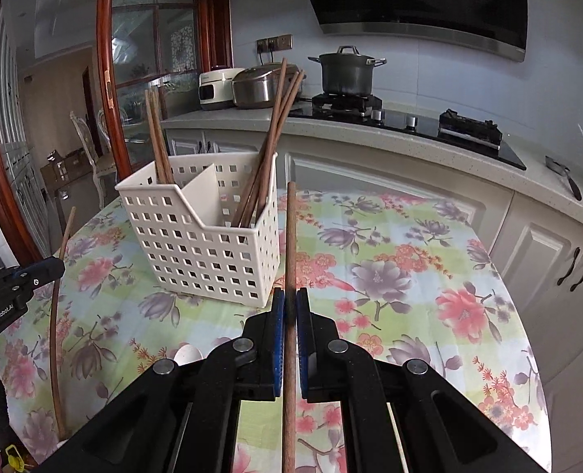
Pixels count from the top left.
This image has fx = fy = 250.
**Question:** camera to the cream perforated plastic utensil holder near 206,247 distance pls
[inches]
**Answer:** roughly 8.9in

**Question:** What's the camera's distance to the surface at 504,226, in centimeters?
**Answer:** roughly 46.9cm

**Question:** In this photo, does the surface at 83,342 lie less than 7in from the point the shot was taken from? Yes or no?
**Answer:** no

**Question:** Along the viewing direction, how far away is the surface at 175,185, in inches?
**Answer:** roughly 7.5in

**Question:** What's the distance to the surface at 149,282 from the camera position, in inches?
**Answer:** roughly 12.0in

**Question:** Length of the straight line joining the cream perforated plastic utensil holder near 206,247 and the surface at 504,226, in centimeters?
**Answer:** roughly 66.3cm

